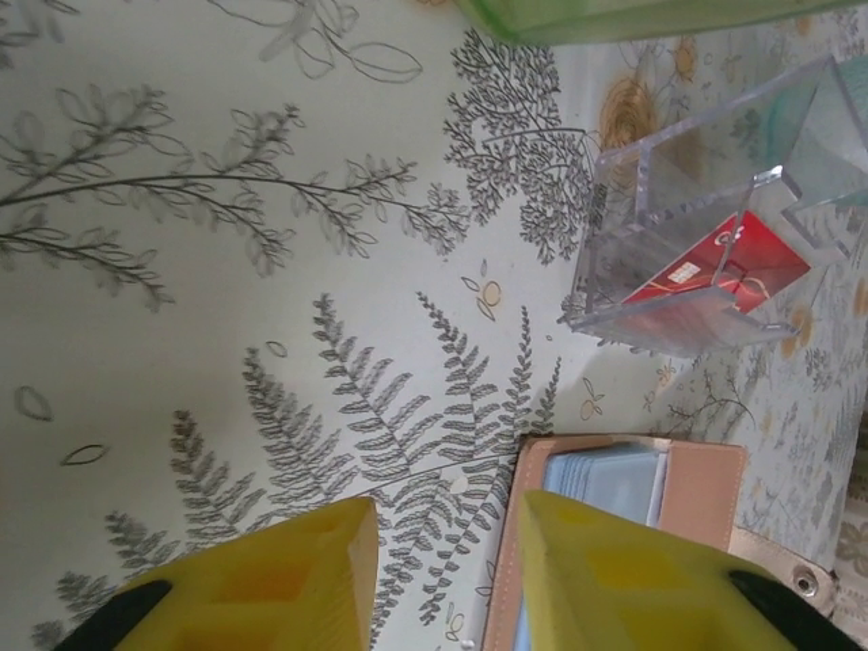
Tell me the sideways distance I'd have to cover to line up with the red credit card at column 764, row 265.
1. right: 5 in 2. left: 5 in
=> 1
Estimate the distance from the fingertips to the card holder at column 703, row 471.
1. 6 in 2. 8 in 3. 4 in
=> 2
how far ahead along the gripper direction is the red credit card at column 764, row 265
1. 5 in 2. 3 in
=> 1
